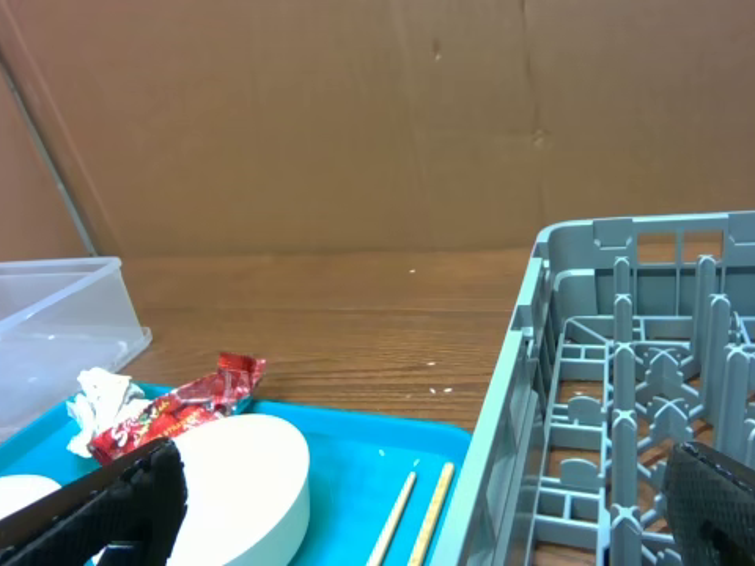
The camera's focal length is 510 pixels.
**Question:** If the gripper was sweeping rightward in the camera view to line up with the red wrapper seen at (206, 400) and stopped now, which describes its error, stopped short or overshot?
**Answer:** overshot

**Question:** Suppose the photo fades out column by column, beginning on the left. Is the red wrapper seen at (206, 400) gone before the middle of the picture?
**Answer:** yes

